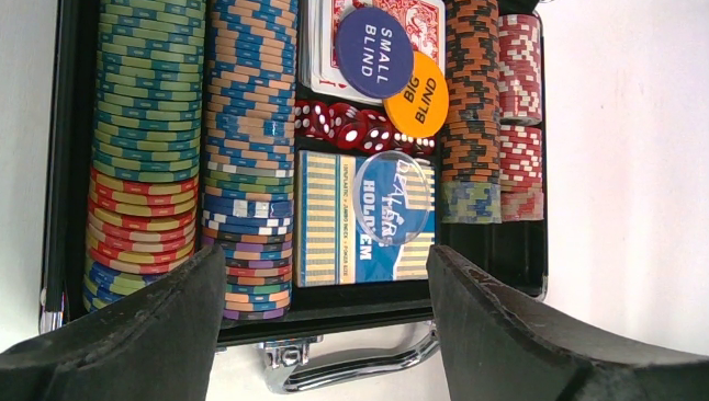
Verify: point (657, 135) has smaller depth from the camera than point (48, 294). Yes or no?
no
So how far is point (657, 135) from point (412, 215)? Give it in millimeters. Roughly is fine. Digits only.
421
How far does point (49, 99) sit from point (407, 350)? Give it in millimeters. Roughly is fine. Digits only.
232
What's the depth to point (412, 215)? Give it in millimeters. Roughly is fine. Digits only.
262
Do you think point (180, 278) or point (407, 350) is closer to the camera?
point (180, 278)
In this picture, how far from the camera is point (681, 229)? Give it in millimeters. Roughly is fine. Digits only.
566
